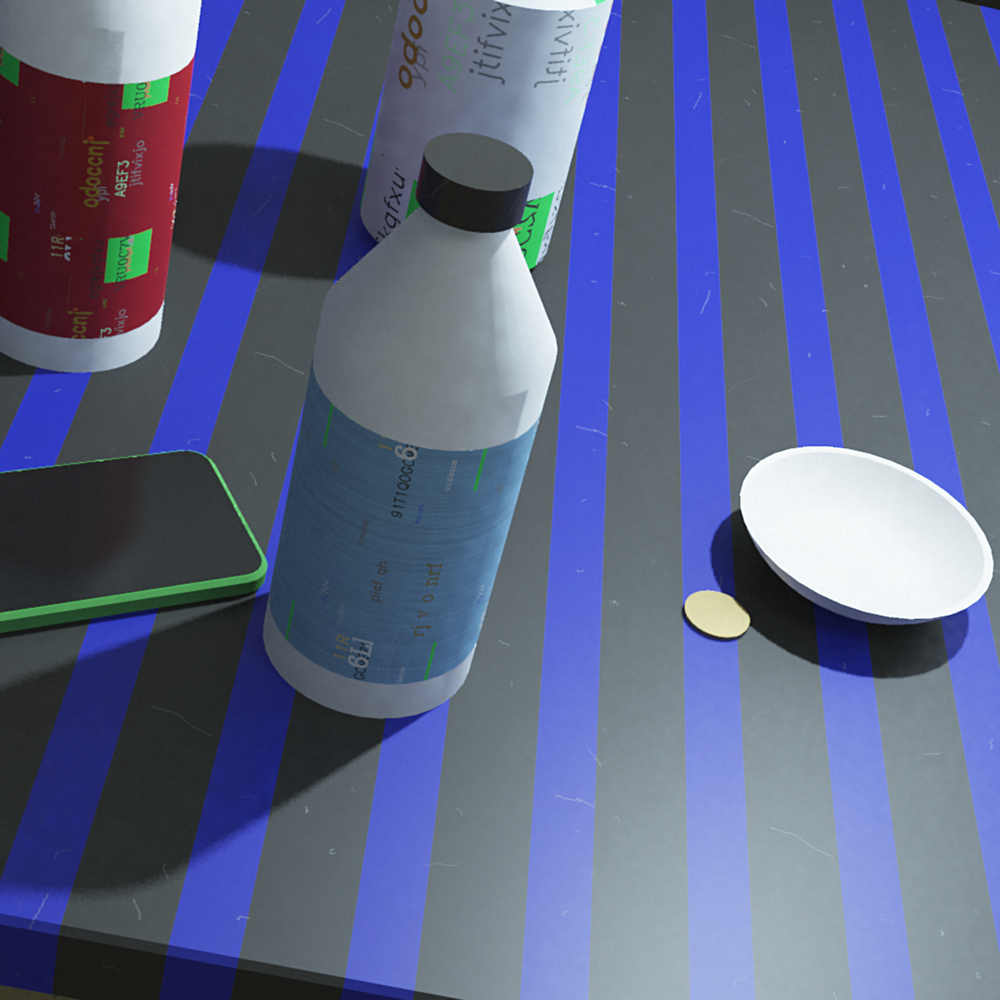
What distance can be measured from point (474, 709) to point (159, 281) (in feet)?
0.69

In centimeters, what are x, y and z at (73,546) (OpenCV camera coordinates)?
(-13.7, 1.5, 62.2)

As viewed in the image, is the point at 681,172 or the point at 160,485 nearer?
the point at 160,485

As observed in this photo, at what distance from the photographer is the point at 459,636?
59.5cm

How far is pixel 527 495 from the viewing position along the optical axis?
0.71 m

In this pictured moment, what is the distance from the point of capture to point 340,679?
1.947 ft

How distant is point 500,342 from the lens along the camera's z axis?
1.736 ft

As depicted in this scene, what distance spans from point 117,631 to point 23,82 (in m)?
0.18

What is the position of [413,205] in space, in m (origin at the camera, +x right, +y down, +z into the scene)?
(-0.035, -0.119, 0.786)

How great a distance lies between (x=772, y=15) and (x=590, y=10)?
1.263ft

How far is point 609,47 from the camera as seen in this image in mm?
1018

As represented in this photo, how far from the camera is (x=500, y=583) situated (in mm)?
665

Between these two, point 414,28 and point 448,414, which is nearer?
point 448,414

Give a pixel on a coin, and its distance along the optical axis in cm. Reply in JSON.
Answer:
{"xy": [716, 615], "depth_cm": 67.3}

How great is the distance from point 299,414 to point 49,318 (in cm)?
9.6

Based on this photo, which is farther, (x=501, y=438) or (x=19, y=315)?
(x=19, y=315)

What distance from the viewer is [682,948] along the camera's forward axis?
1.827ft

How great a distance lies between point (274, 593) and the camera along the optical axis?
1.977ft
